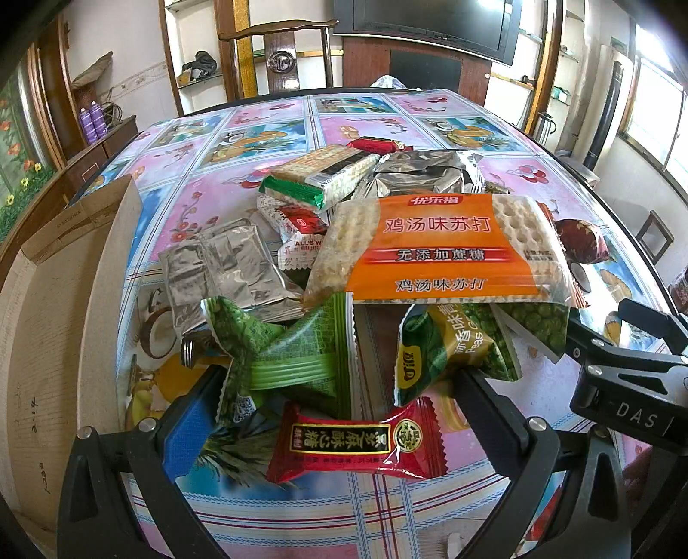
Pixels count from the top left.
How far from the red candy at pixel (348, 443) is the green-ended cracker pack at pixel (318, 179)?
Roughly 14.5 cm
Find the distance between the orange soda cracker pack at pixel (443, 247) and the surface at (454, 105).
Roughly 46.0 cm
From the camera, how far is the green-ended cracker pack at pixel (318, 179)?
Roughly 15.5 cm
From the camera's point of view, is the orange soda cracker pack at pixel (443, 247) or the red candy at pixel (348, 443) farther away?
The orange soda cracker pack
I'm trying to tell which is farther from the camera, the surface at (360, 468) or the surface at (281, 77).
The surface at (281, 77)
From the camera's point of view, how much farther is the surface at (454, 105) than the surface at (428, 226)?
Roughly 26.7 cm
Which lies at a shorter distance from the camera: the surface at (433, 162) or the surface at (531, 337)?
The surface at (531, 337)
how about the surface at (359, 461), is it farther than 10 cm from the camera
No
